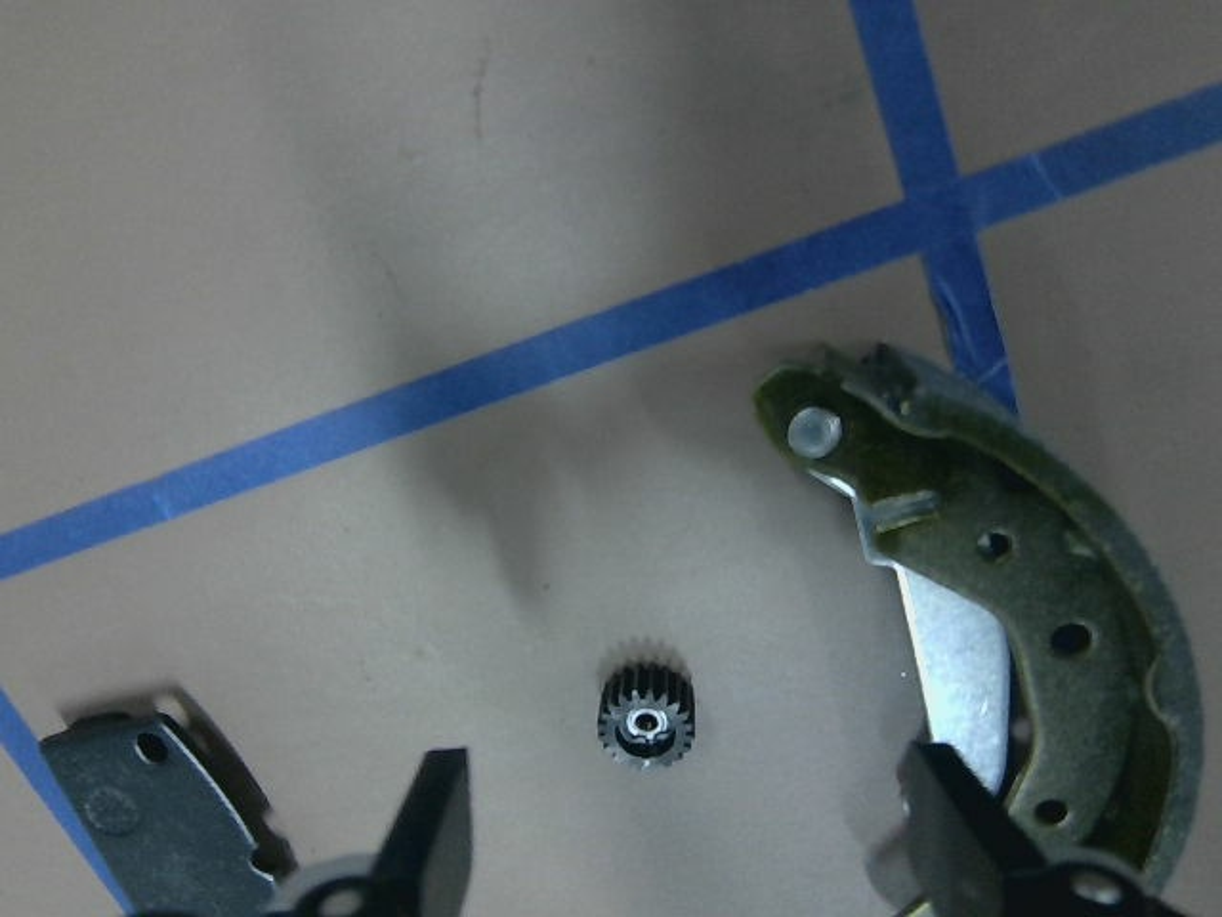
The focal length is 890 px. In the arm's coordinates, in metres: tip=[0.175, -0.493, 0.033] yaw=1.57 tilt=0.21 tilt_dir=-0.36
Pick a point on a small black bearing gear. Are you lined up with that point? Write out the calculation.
Small black bearing gear: at (646, 711)
Going straight down, the gripper lands at: (686, 664)
Offset right in the image ≈ -0.009 m
Offset up in the image ≈ -0.008 m
Image right, in the arm's axes = (cos(yaw), sin(yaw)) = (cos(1.57), sin(1.57)) = (0.001, 1.000)
Image up, in the arm's axes = (-sin(yaw), cos(yaw)) = (-1.000, 0.001)
Move = offset right · image right + offset up · image up = -0.009 · (0.001, 1.000) + (-0.008) · (-1.000, 0.001) = (0.008, -0.009) m
Goal = tip + move = (0.175, -0.493) + (0.008, -0.009) = (0.183, -0.502) m
Distance to move = √(0.008² + (-0.009)²) = 0.012 m
Lined up (within 0.02 m)? 0.012 < 0.02, so yes
